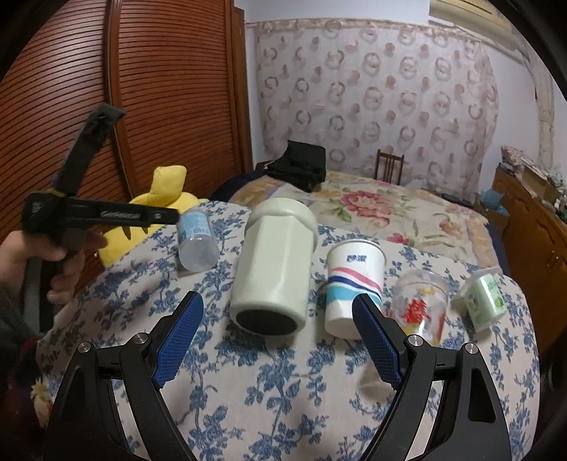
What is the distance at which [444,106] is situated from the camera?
3.742 ft

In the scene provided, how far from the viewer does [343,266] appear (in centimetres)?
19.9

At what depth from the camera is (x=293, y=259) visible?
19.3 cm

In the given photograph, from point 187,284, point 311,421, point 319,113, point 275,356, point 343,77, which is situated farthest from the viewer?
point 319,113

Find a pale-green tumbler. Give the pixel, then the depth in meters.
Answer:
(273, 270), 0.179 meters

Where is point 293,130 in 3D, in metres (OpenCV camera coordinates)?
(0.145, -0.986, 1.896)

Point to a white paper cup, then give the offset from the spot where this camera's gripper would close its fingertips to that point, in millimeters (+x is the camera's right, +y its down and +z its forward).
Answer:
(351,284), offset (64, 7, 55)

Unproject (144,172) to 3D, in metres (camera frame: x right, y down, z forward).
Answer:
(-0.518, -0.242, 0.707)

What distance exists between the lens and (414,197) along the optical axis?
1.028m

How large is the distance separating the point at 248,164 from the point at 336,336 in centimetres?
144.6

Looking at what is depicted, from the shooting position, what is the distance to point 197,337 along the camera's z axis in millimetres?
197

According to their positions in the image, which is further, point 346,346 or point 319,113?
point 319,113

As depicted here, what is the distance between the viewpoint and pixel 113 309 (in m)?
0.215

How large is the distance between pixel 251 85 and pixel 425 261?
2.139 m

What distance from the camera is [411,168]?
1.581 meters

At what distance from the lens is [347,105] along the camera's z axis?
5.099 ft

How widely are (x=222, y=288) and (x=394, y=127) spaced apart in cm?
187.0

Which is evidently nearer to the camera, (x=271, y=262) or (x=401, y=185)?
(x=271, y=262)

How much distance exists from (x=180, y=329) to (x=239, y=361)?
120 millimetres
